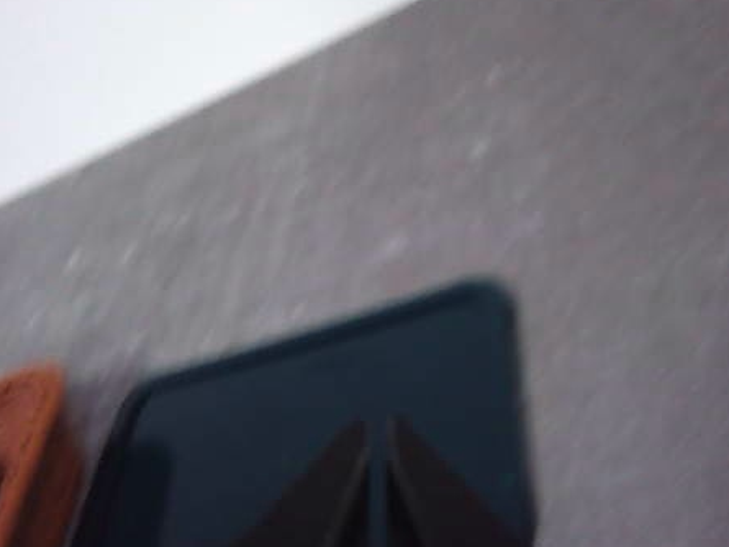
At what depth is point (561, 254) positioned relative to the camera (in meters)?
0.384

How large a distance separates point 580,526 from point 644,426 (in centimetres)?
4.9

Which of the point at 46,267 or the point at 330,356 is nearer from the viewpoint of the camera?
the point at 330,356

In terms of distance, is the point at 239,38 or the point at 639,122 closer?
the point at 639,122

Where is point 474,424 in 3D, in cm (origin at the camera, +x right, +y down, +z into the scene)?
(5.0, 6.9, 34.0)

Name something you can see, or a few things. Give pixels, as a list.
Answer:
- black tray [328,426]

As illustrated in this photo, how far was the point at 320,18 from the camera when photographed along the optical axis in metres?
0.715

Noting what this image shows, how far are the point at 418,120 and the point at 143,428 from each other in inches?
11.16

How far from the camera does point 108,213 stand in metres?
0.712

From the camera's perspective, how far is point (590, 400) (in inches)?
12.67

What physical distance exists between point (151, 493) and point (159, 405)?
0.065 m

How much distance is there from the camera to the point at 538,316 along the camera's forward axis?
14.40 inches

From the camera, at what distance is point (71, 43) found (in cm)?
74.5

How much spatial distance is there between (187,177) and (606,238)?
0.420 m

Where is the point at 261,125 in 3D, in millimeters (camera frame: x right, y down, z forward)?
(-94, -135, 671)

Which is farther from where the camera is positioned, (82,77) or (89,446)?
(82,77)

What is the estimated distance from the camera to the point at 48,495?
41.7 centimetres

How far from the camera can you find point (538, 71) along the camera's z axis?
1.648 ft
